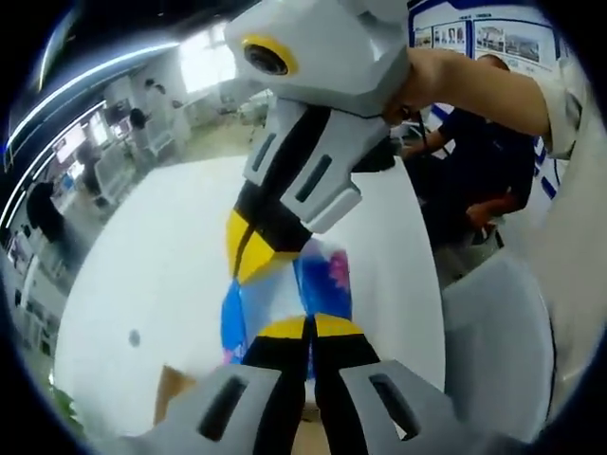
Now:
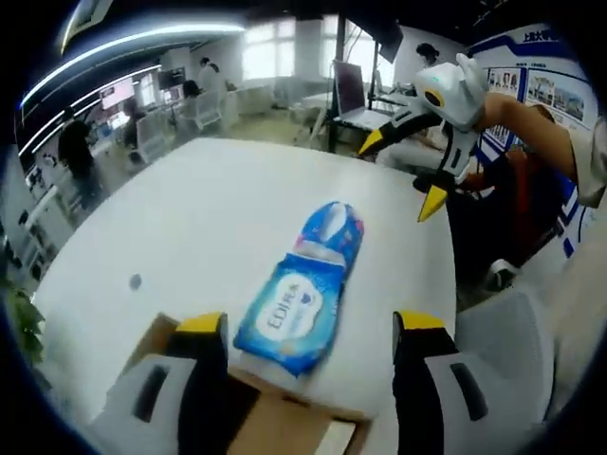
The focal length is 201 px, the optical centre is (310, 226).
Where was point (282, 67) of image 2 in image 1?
[223, 71]
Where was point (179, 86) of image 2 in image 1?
[127, 118]
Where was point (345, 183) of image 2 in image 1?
hidden
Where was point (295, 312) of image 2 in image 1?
hidden
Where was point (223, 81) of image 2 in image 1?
[168, 100]
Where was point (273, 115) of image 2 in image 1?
[224, 120]
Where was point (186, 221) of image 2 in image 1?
[160, 265]
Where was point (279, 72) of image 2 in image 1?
[221, 77]
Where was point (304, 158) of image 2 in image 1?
hidden
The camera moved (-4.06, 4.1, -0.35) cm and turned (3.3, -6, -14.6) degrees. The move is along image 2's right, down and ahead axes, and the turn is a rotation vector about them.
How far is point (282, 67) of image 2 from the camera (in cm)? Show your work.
In image 1: (223, 71)
Lens distortion: too large to triangulate
Depth by eye ~ 357.1 cm
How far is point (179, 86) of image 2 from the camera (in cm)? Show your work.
In image 1: (127, 118)
Lens distortion: too large to triangulate
Depth by eye ~ 224.7 cm
